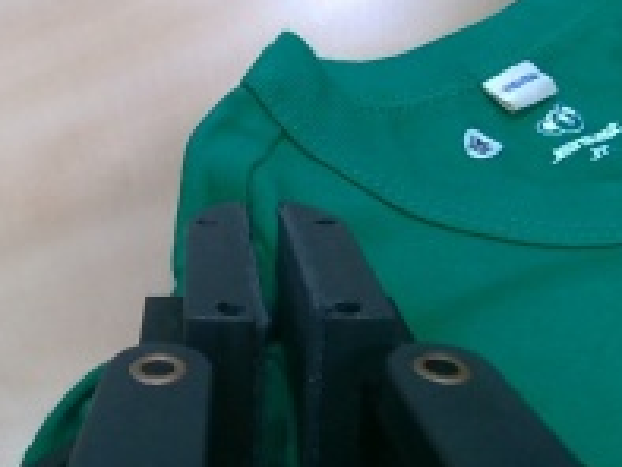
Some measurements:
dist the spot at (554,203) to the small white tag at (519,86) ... 41 mm
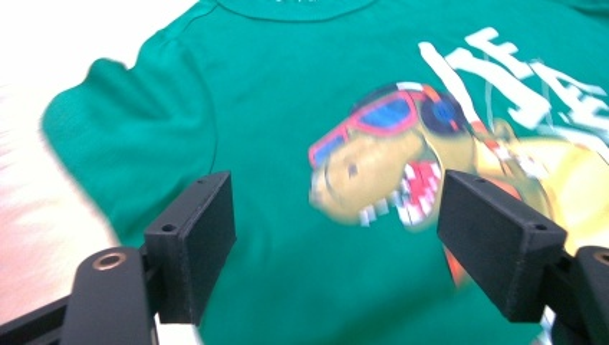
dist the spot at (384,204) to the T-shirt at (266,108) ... 92 mm
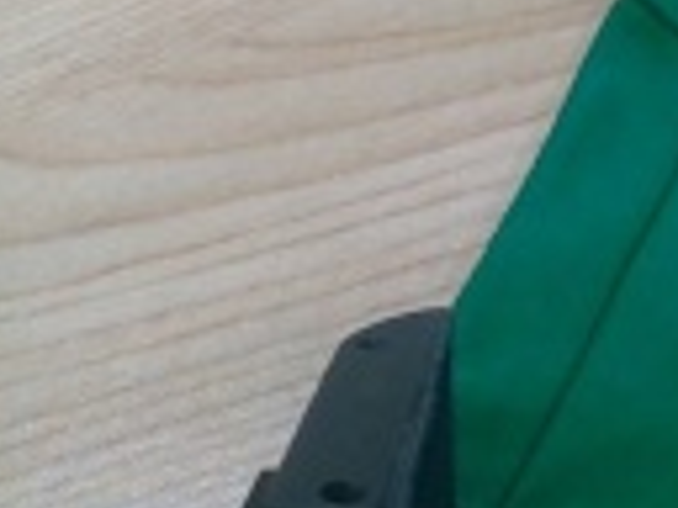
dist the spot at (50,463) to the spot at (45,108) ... 45 mm
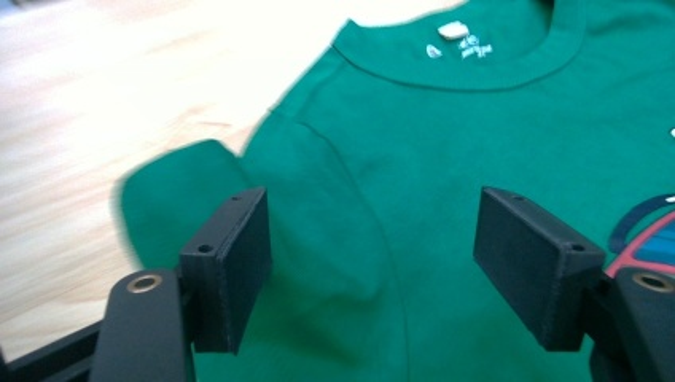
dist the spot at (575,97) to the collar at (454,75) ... 61 mm
